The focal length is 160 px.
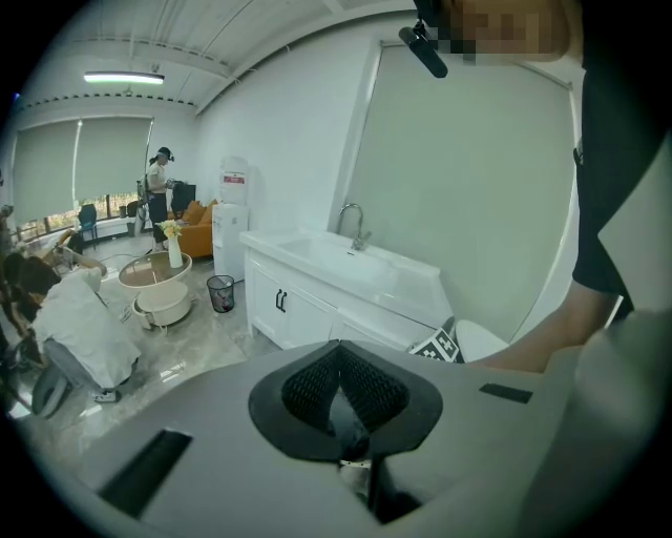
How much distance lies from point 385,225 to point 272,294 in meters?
0.855

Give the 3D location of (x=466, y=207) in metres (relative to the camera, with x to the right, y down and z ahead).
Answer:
(0.798, -0.362, 0.795)

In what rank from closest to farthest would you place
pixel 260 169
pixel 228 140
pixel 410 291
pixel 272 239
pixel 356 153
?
1. pixel 410 291
2. pixel 272 239
3. pixel 356 153
4. pixel 260 169
5. pixel 228 140

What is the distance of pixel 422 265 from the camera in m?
0.871

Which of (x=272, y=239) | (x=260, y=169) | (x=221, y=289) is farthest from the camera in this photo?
(x=260, y=169)

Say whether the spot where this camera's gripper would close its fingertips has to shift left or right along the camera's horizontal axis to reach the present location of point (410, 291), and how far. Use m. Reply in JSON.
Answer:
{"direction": "right", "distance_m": 0.324}

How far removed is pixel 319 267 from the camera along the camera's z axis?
1.944 ft

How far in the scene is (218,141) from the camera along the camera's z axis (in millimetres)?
1749

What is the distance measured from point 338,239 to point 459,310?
38.73 inches

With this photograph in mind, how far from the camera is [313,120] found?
96.7 cm

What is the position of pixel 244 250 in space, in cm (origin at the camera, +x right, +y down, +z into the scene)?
(-105.3, -17.0, 162.4)

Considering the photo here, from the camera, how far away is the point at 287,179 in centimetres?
120.6

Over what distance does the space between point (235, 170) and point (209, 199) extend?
1.499 meters

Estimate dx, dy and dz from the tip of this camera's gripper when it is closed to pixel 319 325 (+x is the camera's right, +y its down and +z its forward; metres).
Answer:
(-0.092, 0.217, 0.583)

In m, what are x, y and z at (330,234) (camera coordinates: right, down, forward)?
(-0.055, -0.216, 1.093)

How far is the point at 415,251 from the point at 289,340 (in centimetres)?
97.9

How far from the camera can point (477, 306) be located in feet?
2.841

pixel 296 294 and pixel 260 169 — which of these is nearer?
pixel 296 294

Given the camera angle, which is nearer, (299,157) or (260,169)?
(299,157)

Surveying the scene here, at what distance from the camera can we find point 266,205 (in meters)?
1.400

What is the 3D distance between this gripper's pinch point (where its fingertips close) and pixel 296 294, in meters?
0.646

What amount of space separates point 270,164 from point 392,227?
4.050ft

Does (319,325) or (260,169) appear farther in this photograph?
(260,169)

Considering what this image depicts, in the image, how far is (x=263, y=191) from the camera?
4.553ft

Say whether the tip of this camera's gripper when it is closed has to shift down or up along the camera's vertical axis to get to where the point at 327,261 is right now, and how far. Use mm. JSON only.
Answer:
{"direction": "up", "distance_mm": 83}

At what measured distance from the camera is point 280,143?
3.814 ft

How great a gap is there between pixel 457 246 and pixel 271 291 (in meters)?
1.152
